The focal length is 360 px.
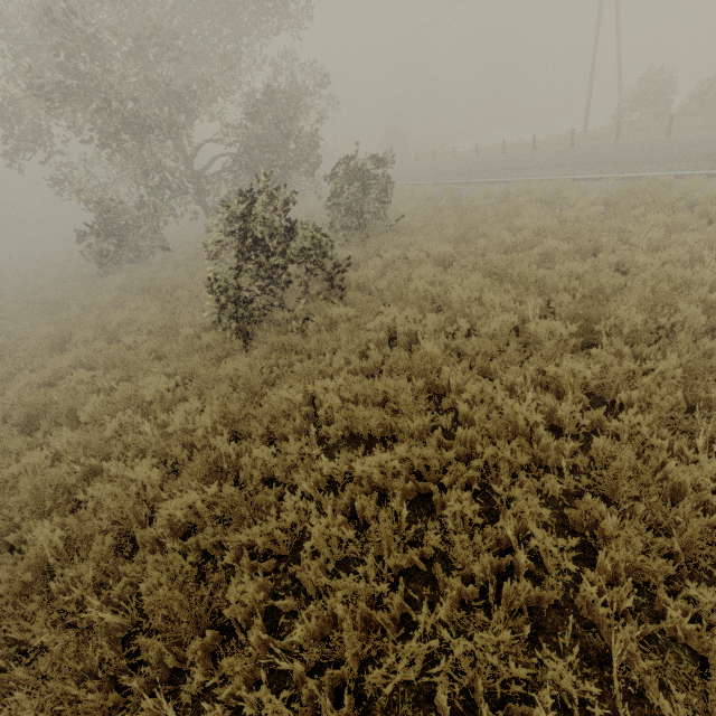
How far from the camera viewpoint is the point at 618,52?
2322 centimetres

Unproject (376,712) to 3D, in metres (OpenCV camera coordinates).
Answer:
(0.14, 2.66, 2.69)

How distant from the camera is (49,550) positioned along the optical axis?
4.10 meters

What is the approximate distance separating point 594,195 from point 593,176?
3.43m

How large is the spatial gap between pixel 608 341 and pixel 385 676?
4.88 metres

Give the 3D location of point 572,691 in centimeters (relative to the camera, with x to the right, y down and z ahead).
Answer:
(153, 238, 255)

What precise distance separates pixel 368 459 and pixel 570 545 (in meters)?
1.95

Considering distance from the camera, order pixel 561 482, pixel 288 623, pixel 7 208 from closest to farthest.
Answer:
1. pixel 288 623
2. pixel 561 482
3. pixel 7 208

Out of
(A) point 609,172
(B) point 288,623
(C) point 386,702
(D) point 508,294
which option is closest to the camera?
(C) point 386,702

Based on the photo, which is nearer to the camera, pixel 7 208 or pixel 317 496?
pixel 317 496

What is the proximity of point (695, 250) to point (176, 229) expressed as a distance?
31.4 meters

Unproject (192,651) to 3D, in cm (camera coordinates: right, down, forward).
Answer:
(-142, 252, 308)

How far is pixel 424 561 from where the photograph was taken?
3535 millimetres

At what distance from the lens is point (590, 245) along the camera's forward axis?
7.85m

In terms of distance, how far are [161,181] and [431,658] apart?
57.6ft

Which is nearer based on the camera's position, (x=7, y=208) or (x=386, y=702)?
(x=386, y=702)

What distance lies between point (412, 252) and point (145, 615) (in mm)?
9198

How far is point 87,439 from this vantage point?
5812 mm

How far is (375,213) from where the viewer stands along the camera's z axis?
12.6 m

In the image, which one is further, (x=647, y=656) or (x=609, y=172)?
(x=609, y=172)

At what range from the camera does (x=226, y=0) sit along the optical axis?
14.1 m

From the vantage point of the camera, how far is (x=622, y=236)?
340 inches
